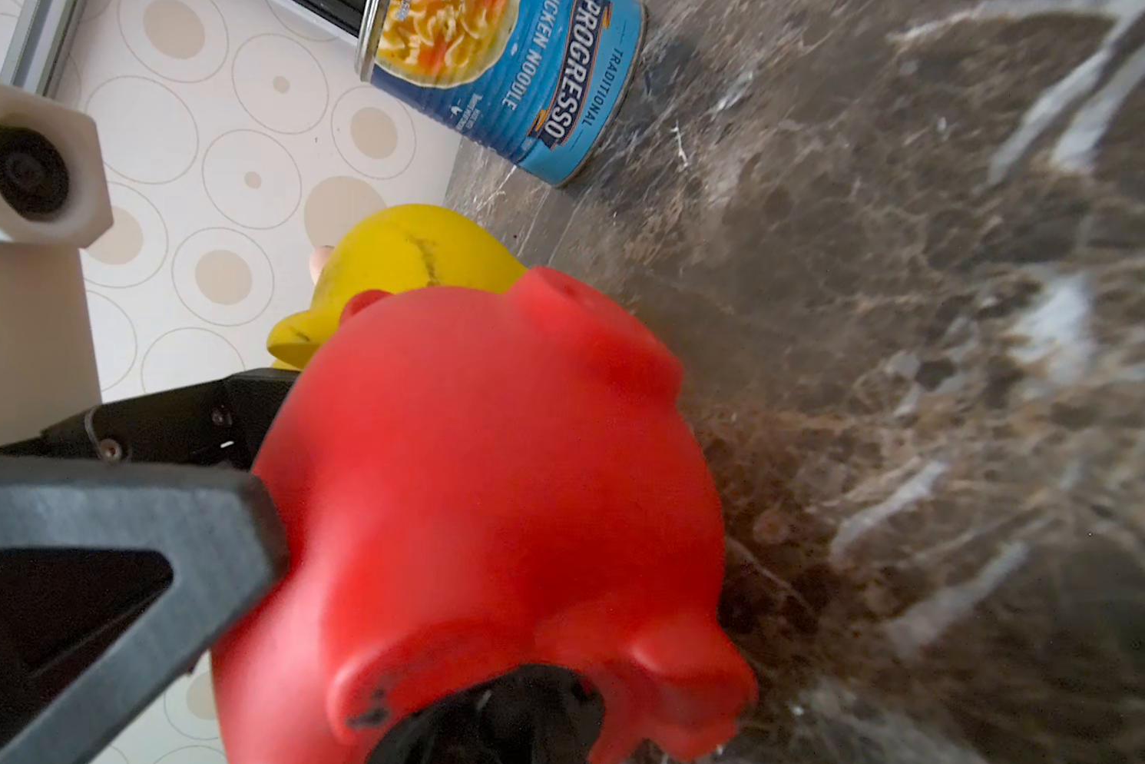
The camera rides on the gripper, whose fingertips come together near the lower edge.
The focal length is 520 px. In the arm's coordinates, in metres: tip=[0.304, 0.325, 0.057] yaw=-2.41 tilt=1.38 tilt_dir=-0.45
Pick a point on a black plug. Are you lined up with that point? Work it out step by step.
Black plug: pixel (492, 761)
Spot straight below the gripper: (507, 727)
Error right in the picture ≈ 0.002 m
Error up in the picture ≈ -0.006 m
Picture right, in the arm's axes = (cos(yaw), sin(yaw)) = (cos(-2.41), sin(-2.41)) = (-0.744, -0.668)
Picture up, in the arm's axes = (-sin(yaw), cos(yaw)) = (0.668, -0.744)
Move = error right × picture right + error up × picture up = 0.002 × (-0.744, -0.668) + (-0.006) × (0.668, -0.744) = (-0.005, 0.003) m
Goal = tip + move = (0.304, 0.325) + (-0.005, 0.003) = (0.299, 0.328) m
Distance to move = √((-0.005)² + 0.003²) = 0.006 m
Lined up (within 0.02 m)? 0.006 < 0.02, so yes
